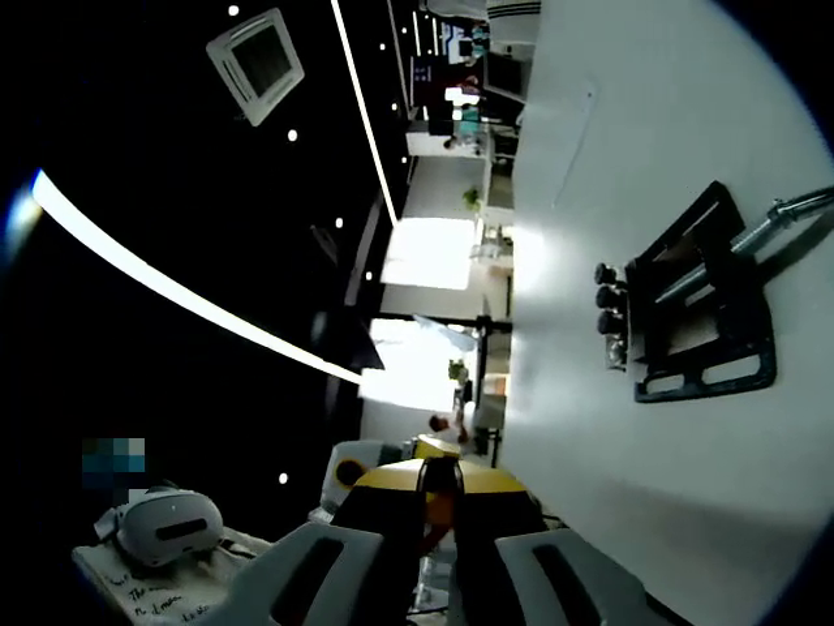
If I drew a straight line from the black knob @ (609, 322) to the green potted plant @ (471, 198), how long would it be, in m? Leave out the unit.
4.515
